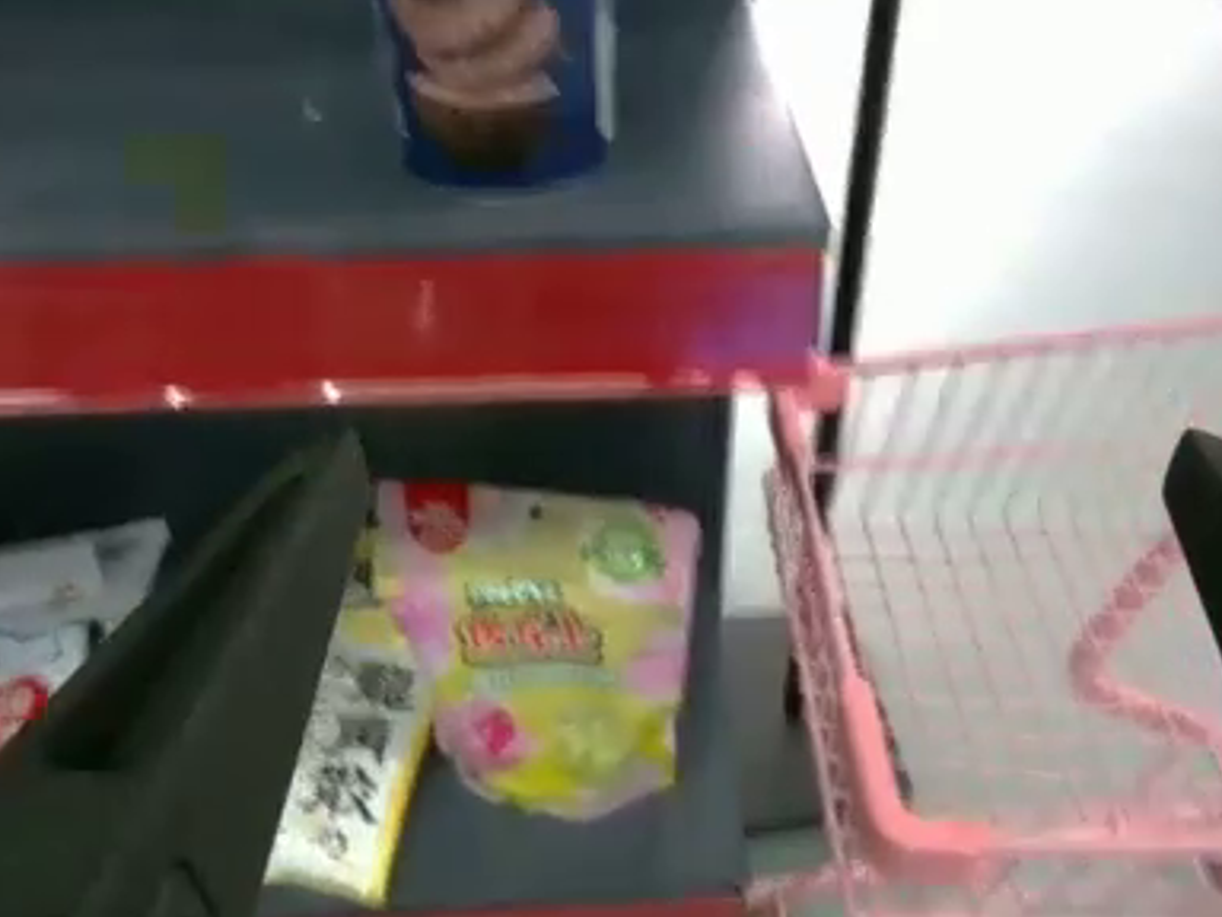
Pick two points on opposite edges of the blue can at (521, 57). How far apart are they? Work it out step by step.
Actual size ≈ 6.0 cm
Endpoints: (396, 57), (615, 57)
Apparent size = 615 - 396 = 219 px
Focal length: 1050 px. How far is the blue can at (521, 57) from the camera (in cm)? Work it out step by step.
Depth = focal length * actual size / apparent size = 1050 * 6.0 / 219 = 28.8 cm
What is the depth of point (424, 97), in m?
0.292
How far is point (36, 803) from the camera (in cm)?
7.6
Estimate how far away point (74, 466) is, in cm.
73.3
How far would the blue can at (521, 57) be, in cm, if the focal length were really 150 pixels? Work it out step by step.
Depth = focal length * actual size / apparent size = 150 * 6.0 / 219 = 4.1 cm
